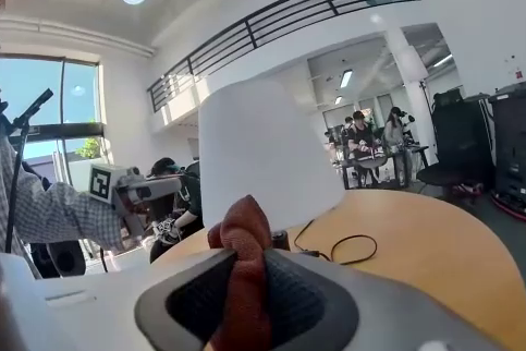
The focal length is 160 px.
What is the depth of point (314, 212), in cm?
15.5
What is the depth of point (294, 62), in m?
2.317
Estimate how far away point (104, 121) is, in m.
2.707
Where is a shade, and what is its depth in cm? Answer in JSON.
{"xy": [260, 152], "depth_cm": 16.6}
